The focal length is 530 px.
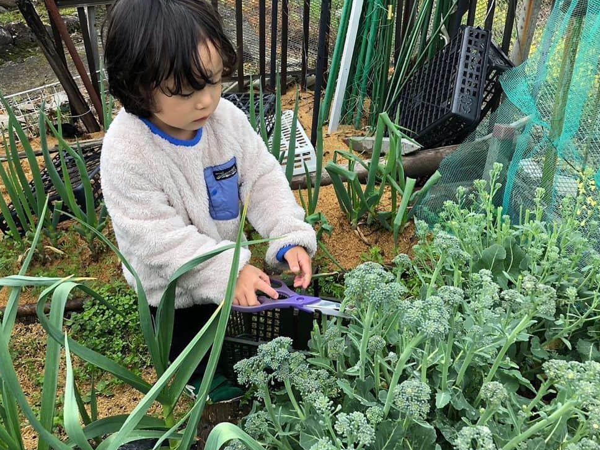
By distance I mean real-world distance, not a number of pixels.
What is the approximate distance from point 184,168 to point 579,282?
1.03 metres

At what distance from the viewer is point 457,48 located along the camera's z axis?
2.62 meters

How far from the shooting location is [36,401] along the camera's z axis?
156cm

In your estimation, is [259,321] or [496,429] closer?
[496,429]

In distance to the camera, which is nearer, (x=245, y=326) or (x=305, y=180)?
(x=245, y=326)

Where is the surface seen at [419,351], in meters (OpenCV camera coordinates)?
(0.23, 0.24, 1.03)

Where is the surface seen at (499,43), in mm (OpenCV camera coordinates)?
(1232, -1119, 3272)

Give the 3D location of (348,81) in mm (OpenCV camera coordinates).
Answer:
(297, -890, 3275)

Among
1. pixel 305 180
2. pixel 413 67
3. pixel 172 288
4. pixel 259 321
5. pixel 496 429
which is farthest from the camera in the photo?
pixel 413 67

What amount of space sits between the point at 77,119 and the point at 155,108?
81.7 inches

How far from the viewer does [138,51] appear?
1.12m

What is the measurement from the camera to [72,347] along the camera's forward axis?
968mm

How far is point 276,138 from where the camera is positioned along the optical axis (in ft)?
6.14

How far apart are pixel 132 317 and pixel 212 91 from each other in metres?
0.95

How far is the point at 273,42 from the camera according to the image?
3.39m

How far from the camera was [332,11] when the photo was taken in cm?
416

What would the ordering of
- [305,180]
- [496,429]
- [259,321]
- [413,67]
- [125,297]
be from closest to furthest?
[496,429]
[259,321]
[125,297]
[305,180]
[413,67]

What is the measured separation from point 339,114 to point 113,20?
2.24m

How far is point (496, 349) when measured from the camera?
1091 mm

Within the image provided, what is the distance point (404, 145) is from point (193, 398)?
1500 millimetres

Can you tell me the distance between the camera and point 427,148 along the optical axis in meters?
2.58

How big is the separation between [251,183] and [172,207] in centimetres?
27

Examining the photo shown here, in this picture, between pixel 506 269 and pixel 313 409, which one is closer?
pixel 313 409
